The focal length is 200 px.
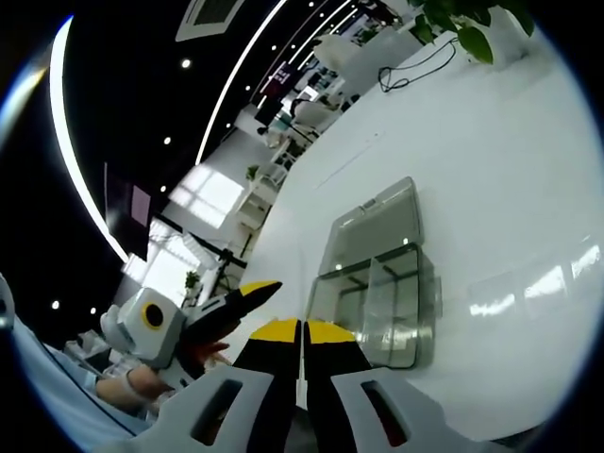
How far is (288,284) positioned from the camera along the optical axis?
0.455 meters

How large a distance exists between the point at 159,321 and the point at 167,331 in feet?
0.045

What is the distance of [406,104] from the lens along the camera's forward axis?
1.365 ft

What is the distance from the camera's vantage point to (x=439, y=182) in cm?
22.7

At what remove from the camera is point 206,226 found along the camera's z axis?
15.360ft

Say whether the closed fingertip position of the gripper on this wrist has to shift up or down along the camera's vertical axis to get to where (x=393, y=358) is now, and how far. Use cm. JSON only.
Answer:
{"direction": "down", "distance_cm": 7.0}

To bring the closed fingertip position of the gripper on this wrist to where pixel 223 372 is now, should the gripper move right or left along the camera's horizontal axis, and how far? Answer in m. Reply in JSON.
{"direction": "left", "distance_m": 0.031}

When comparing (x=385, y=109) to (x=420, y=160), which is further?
(x=385, y=109)

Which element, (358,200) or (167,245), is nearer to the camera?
(358,200)

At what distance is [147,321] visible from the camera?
132mm

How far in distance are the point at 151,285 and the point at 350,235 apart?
4992 mm

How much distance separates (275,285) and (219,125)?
19.952ft

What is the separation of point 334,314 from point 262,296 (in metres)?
0.121

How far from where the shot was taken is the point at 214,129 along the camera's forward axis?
4814mm

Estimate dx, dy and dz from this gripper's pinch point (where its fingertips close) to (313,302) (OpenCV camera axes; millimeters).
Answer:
(11, 37, 140)

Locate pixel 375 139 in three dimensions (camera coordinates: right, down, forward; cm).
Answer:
(19.5, -24.7, 47.2)

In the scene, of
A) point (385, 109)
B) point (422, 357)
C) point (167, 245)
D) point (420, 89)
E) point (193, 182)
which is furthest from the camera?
point (193, 182)

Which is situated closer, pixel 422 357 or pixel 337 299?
pixel 422 357

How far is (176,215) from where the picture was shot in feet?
14.404

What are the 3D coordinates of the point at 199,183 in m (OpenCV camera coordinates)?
(-2.863, -1.322, 4.927)

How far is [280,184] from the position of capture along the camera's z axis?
3.841m

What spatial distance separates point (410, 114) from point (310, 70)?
6.015 metres

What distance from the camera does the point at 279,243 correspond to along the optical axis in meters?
0.661

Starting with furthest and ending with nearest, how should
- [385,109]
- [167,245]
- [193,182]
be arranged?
[193,182] → [167,245] → [385,109]

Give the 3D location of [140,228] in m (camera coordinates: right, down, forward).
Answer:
(-0.850, -0.012, 0.792)

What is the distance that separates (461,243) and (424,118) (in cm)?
31.0

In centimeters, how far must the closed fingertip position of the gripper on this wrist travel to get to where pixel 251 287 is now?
11.4
